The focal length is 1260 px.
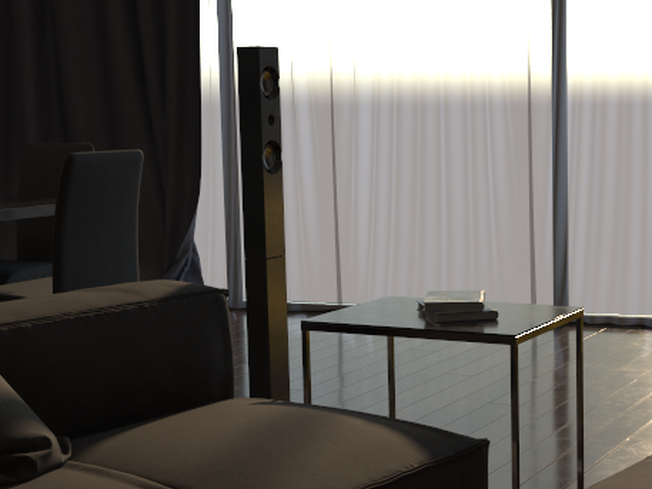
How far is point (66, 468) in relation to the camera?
244 cm

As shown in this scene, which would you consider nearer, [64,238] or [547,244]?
[64,238]

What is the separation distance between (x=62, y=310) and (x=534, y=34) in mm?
3832

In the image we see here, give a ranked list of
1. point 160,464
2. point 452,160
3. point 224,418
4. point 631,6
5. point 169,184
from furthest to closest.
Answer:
point 169,184 → point 452,160 → point 631,6 → point 224,418 → point 160,464

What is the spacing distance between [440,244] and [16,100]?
2571mm

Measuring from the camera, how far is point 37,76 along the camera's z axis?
23.8 feet

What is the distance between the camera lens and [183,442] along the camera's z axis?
256cm

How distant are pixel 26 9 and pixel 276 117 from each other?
13.3 ft

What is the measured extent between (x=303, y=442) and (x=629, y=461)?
161 centimetres

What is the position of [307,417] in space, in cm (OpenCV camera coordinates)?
(-4, 37, 274)

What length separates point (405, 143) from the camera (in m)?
6.55

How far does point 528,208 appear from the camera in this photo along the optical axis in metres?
6.30

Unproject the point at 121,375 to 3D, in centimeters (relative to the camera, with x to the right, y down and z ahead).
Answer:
(-45, 29, 293)

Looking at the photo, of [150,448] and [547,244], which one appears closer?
[150,448]

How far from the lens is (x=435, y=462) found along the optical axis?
8.36 feet

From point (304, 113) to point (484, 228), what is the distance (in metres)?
1.17

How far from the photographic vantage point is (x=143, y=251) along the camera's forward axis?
719cm

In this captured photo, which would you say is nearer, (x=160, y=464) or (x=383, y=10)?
(x=160, y=464)

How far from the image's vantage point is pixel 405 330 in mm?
3089

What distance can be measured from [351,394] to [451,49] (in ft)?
7.26

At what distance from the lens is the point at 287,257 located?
6931mm

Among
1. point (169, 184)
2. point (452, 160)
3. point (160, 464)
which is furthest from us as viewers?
point (169, 184)

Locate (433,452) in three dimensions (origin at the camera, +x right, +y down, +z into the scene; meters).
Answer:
(0.22, 0.43, 2.59)
